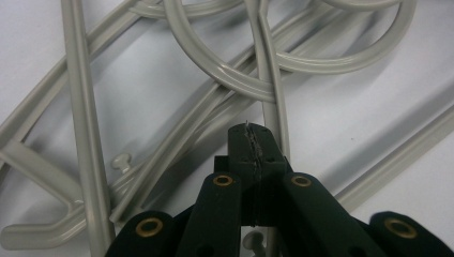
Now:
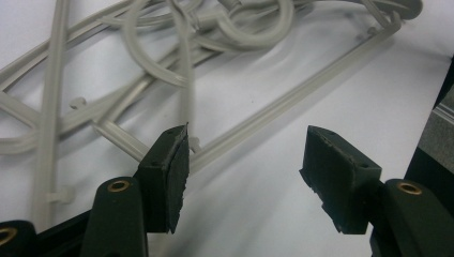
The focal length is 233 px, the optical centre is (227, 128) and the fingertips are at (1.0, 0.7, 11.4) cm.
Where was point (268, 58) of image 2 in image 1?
[359, 72]
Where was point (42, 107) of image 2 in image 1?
[79, 161]
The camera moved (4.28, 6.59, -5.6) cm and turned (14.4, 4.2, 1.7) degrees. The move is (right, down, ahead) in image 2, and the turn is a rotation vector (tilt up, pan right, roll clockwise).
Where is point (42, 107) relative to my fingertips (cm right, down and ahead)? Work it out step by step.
Match in image 1: (79, 161)
Lens distortion: small
Corrected for the turn = (79, 161) rotated by (-14.4, -4.2, -1.7) degrees = (43, 233)
Shift in y = 233 - 107 = 126 px
Pixels from centre = 233 - 128 = 105 px
Depth = (focal length * move down - pixels from centre * move ahead) / shift = (233 * 6.59 - 105 * (-5.6)) / 126 = (1535.47 - (-588)) / 126 = 2123.47 / 126 = 16.9 cm
Right of the camera: about -13.6 cm
Down from the camera: about -1.5 cm
Offset = (right, down, depth) - fingertips = (-13.6, -1.5, 16.9) - (1.0, 0.7, 11.4) = (-14.6, -2.2, 5.5) cm
Is that point where the fingertips would close? no
